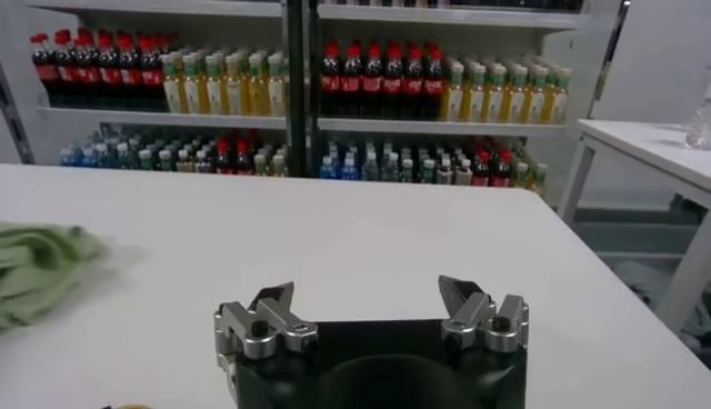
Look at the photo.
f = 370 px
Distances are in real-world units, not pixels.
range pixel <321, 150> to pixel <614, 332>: 1.2 m.
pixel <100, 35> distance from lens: 1.2 m.
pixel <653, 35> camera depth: 1.7 m.
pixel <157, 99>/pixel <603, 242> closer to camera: Pixel <157, 99>.
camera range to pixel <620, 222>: 2.2 m.
